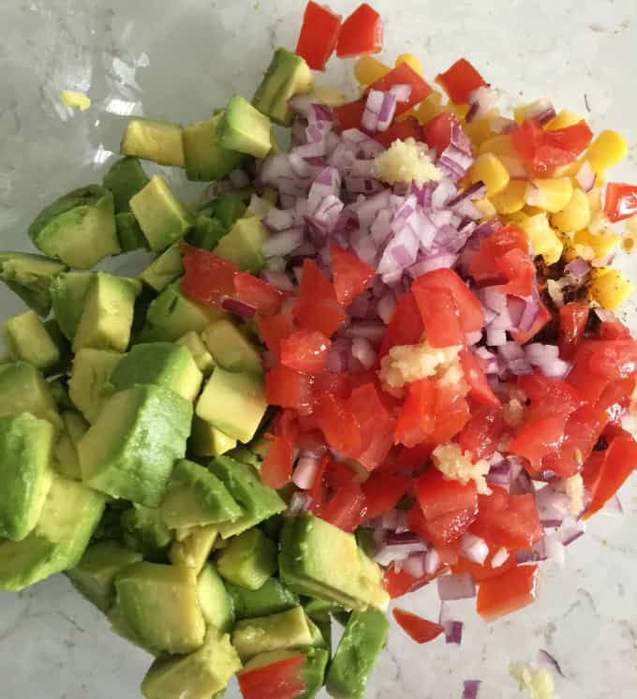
nearest to cam (point [620, 337]|the avocado chunk near [136, 443]) = The avocado chunk near [136, 443]
the chopped tomato near [507, 592] distance from viewpoint = 0.253 meters
lens-to-yellow corn kernel near [550, 193] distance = 0.249 meters
depth at point [579, 501] = 0.248 meters
point [404, 388] camera depth = 0.229 meters
range the yellow corn kernel near [550, 193] to the avocado chunk near [136, 443] = 0.100 meters
point [458, 370] camera depth = 0.230 meters
